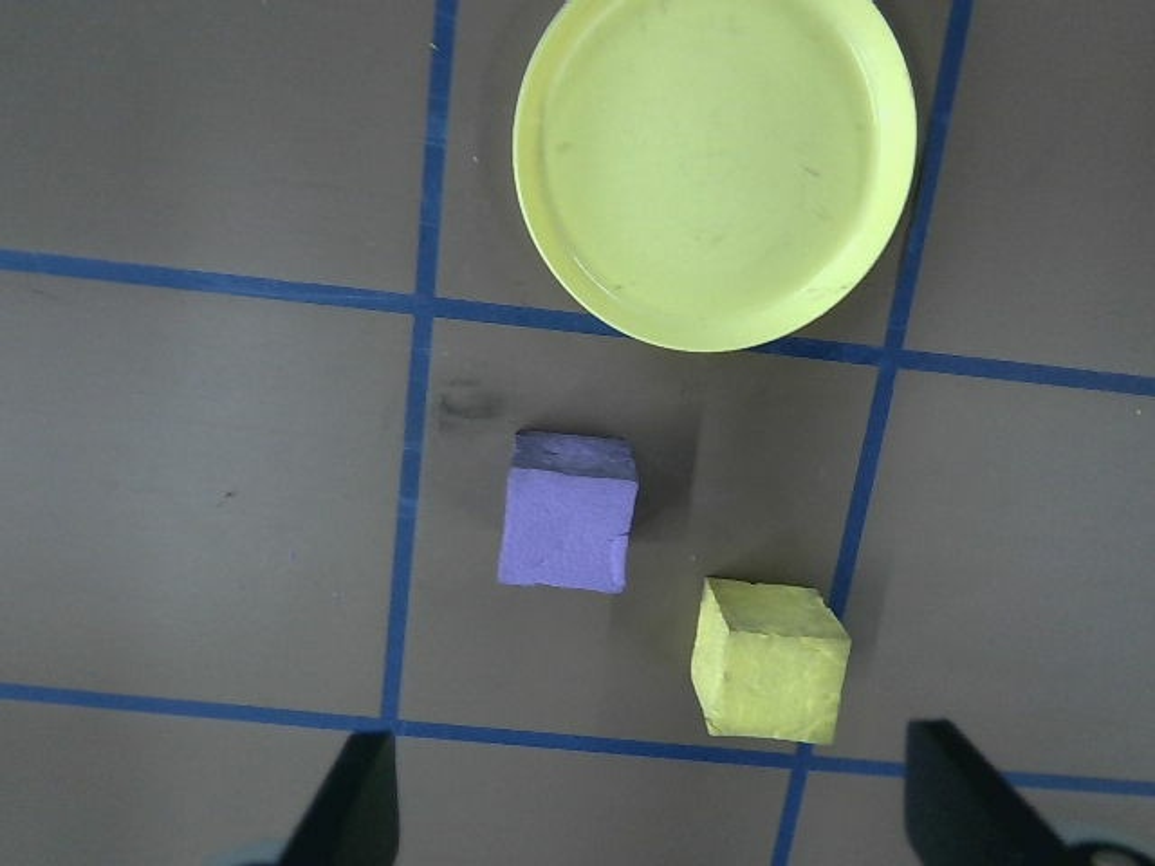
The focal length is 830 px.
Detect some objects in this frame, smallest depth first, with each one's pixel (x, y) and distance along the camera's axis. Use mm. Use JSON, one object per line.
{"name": "purple cube", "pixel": [571, 502], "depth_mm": 384}
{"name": "yellow plate", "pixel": [702, 175], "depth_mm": 408}
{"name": "yellow cube", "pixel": [769, 661], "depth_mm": 408}

